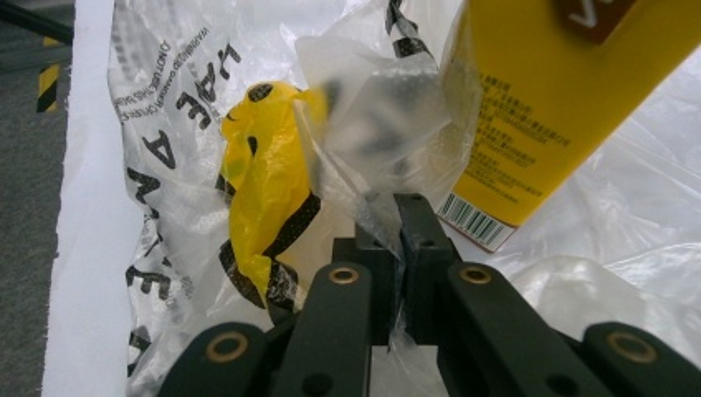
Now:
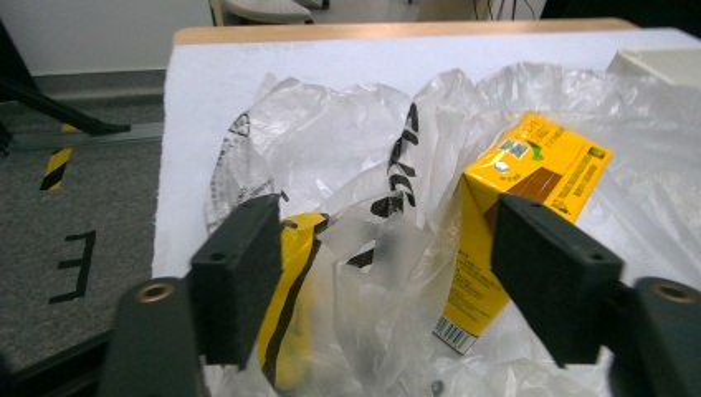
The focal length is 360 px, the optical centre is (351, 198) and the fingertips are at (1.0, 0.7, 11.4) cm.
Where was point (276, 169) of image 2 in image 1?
[213, 12]
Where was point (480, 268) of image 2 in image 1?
[531, 109]
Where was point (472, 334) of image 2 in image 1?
[508, 225]
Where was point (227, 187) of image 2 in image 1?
[143, 45]
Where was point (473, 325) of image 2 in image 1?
[512, 210]
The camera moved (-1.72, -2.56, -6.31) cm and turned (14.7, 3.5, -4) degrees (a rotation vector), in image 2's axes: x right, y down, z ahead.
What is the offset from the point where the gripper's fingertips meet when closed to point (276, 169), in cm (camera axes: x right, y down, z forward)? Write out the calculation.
Same point in image 1: (213, 12)
Lens distortion: small
Without the rotation = (213, 12) rotated by (-14.7, -3.5, 4) degrees = (211, 106)
Disparity in x = 211 - 276 = -65 px
Pixels from centre = 211 - 351 = -140 px
Depth = (focal length * move right - pixels from centre * move ahead) / disparity = (360 * (-1.72) - (-140) * (-6.31)) / (-65) = (-619.2 - 883.4) / (-65) = -1502.6 / (-65) = 23.1 cm
Right of the camera = (x - centre x) * depth / focal length = (276 - 351) * 23.1 / 360 = -4.8 cm
Down from the camera = (y - centre y) * depth / focal length = (169 - 198) * 23.1 / 360 = -1.9 cm
Offset = (right, down, depth) - fingertips = (-4.8, -1.9, 23.1) - (1.0, 0.7, 11.4) = (-5.8, -2.6, 11.7) cm
Would the fingertips close on that exact spot? no
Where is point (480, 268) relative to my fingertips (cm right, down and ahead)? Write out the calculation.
Same point in image 1: (531, 109)
Lens distortion: small
Without the rotation = (531, 109) rotated by (-14.7, -3.5, 4) degrees = (503, 215)
Disparity in y = 215 - 268 = -53 px
Pixels from centre = 215 - 198 = 17 px
Depth = (focal length * move down - pixels from centre * move ahead) / disparity = (360 * (-2.56) - 17 * (-6.31)) / (-53) = (-921.6 - (-107.27)) / (-53) = -814.33 / (-53) = 15.4 cm
Right of the camera = (x - centre x) * depth / focal length = (480 - 351) * 15.4 / 360 = 5.5 cm
Down from the camera = (y - centre y) * depth / focal length = (268 - 198) * 15.4 / 360 = 3.0 cm
Offset = (right, down, depth) - fingertips = (5.5, 3.0, 15.4) - (1.0, 0.7, 11.4) = (4.5, 2.3, 4.0) cm
Would the fingertips close on that exact spot? no
